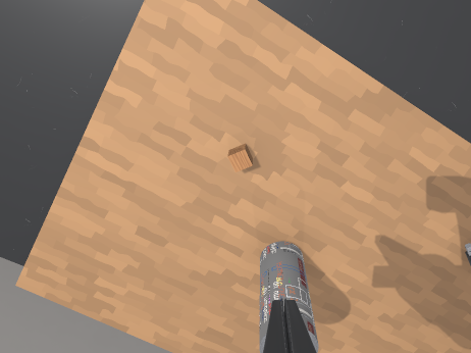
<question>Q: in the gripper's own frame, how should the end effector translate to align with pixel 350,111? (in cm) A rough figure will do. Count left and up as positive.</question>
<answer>-9, 3</answer>
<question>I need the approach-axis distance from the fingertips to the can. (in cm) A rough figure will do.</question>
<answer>18</answer>
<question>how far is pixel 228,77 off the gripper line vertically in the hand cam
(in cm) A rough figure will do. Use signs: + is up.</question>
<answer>7</answer>
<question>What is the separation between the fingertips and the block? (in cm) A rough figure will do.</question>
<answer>23</answer>
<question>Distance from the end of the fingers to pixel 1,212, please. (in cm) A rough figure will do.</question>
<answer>42</answer>
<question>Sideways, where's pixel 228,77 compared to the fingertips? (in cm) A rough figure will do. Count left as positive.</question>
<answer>4</answer>
